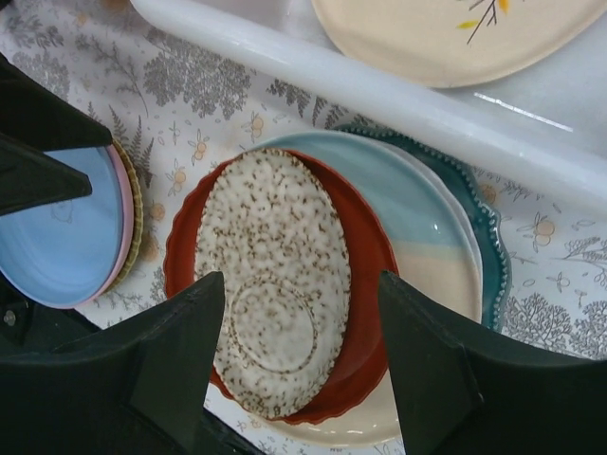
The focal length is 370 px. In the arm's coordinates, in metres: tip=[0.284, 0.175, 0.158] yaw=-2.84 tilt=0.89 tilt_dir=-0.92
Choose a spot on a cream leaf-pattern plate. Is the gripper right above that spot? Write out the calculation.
Cream leaf-pattern plate: at (270, 232)
Going straight down, the gripper lands at: (348, 259)
Error right in the image ≈ -0.053 m
Error up in the image ≈ 0.013 m
Image right, in the arm's axes = (cos(yaw), sin(yaw)) = (cos(-2.84), sin(-2.84)) = (-0.955, -0.297)
Image up, in the arm's axes = (-sin(yaw), cos(yaw)) = (0.297, -0.955)
Move = error right × image right + error up × image up = -0.053 × (-0.955, -0.297) + 0.013 × (0.297, -0.955) = (0.054, 0.003) m
New position = tip + move = (0.284, 0.175) + (0.054, 0.003) = (0.338, 0.178) m
Distance to move = √(0.054² + 0.003²) = 0.054 m
Lined up (within 0.02 m)? 0.054 ≥ 0.02, so no
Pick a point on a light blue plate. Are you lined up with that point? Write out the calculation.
Light blue plate: at (60, 246)
Going straight down, the gripper lands at: (348, 259)
Error right in the image ≈ -0.319 m
Error up in the image ≈ -0.009 m (as if seen from straight overhead; perspective puts the point's pixel above the landing spot)
Image right, in the arm's axes = (cos(yaw), sin(yaw)) = (cos(-2.84), sin(-2.84)) = (-0.955, -0.297)
Image up, in the arm's axes = (-sin(yaw), cos(yaw)) = (0.297, -0.955)
Move = error right × image right + error up × image up = -0.319 × (-0.955, -0.297) + (-0.009) × (0.297, -0.955) = (0.302, 0.103) m
New position = tip + move = (0.284, 0.175) + (0.302, 0.103) = (0.586, 0.278) m
Distance to move = √(0.302² + 0.103²) = 0.319 m
Lined up (within 0.02 m)? 0.319 ≥ 0.02, so no
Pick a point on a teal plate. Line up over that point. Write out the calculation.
Teal plate: at (453, 172)
Going straight down, the gripper lands at: (348, 259)
Error right in the image ≈ 0.054 m
Error up in the image ≈ 0.051 m
Image right, in the arm's axes = (cos(yaw), sin(yaw)) = (cos(-2.84), sin(-2.84)) = (-0.955, -0.297)
Image up, in the arm's axes = (-sin(yaw), cos(yaw)) = (0.297, -0.955)
Move = error right × image right + error up × image up = 0.054 × (-0.955, -0.297) + 0.051 × (0.297, -0.955) = (-0.036, -0.065) m
New position = tip + move = (0.284, 0.175) + (-0.036, -0.065) = (0.248, 0.110) m
Distance to move = √((-0.036)² + (-0.065)²) = 0.074 m
Already lined up (within 0.02 m)? 0.074 ≥ 0.02, so no
